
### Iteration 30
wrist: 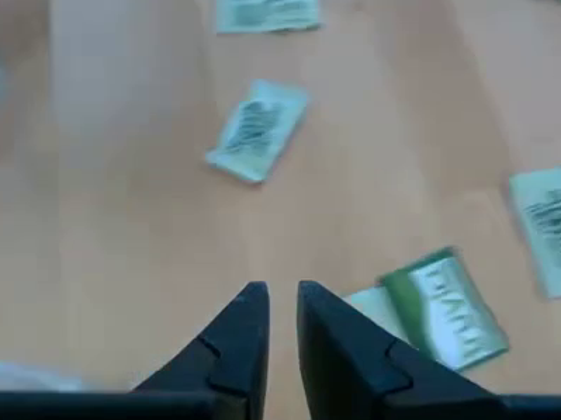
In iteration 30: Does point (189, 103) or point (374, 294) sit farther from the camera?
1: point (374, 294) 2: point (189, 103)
2


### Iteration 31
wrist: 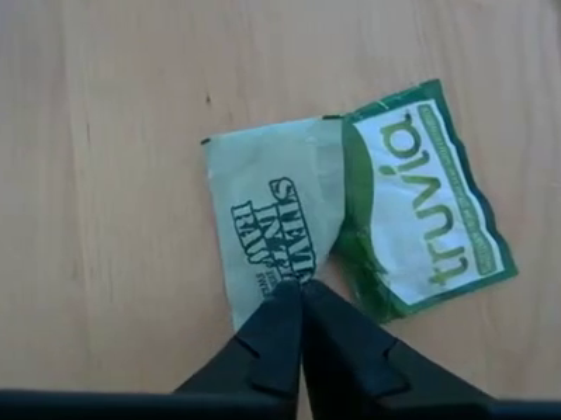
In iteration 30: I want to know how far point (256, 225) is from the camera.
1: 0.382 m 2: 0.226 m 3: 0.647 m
2

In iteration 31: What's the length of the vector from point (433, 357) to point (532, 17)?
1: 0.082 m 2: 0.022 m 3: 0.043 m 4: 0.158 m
1

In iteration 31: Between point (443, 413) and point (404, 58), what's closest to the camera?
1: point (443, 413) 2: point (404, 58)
1

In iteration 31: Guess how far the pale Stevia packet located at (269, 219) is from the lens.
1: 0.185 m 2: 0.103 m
2

